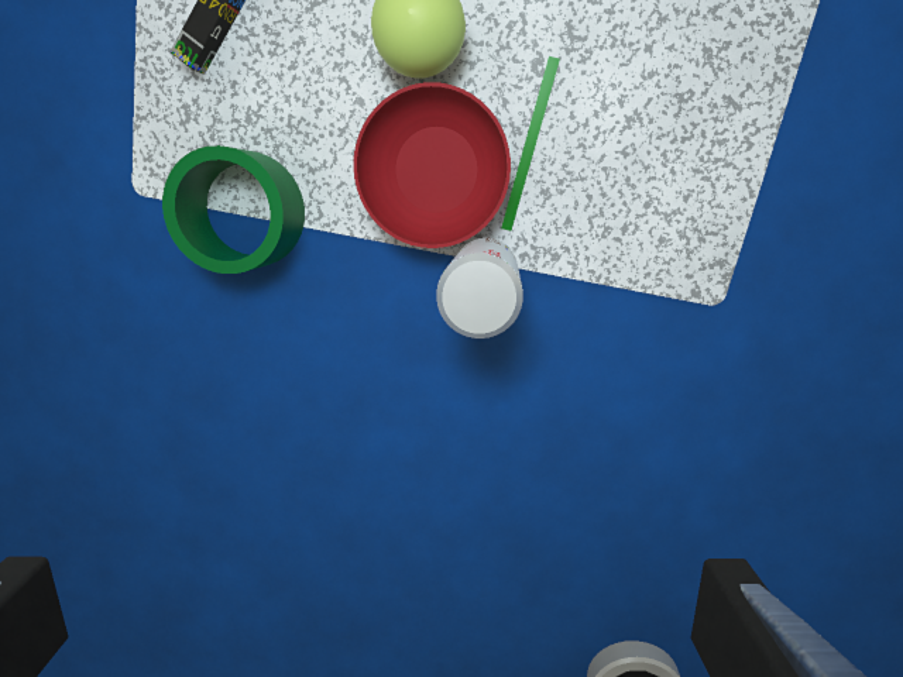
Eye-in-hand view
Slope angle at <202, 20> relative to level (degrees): 0°
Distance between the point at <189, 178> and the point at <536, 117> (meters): 0.273 m
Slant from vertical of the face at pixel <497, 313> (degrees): 90°
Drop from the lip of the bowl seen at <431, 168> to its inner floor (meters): 0.033 m
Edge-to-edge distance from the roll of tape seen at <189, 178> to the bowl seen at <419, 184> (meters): 0.056 m
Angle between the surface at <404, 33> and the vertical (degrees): 66°
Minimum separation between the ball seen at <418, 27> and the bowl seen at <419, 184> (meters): 0.005 m
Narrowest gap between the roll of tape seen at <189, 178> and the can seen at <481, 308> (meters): 0.132 m
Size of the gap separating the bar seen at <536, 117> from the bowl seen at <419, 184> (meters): 0.016 m
